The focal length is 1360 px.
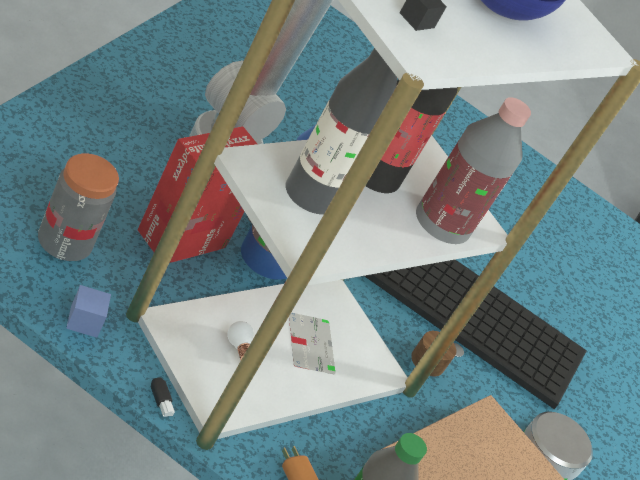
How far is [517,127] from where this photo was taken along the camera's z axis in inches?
54.15

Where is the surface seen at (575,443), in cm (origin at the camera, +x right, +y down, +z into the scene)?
(31.4, 25.0, 167.5)

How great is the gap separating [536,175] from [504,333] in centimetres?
40.5

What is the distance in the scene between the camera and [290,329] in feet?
5.404

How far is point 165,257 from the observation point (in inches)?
59.08

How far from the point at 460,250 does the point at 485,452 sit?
274 mm

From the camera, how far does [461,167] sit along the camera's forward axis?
1.399m

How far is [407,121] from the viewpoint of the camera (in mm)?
1405

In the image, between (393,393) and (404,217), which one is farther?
(393,393)

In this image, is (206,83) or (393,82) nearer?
(393,82)

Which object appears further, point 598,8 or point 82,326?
point 598,8

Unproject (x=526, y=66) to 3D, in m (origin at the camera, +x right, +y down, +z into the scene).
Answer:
(0.190, -0.159, 1.251)

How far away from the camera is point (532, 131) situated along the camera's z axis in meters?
3.747

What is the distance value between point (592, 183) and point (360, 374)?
2.178m

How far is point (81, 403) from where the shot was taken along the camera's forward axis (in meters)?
2.481

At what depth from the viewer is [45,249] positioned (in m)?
1.584

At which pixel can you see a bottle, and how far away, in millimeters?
(474,174), 1393 millimeters

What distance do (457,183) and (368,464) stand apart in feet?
1.001
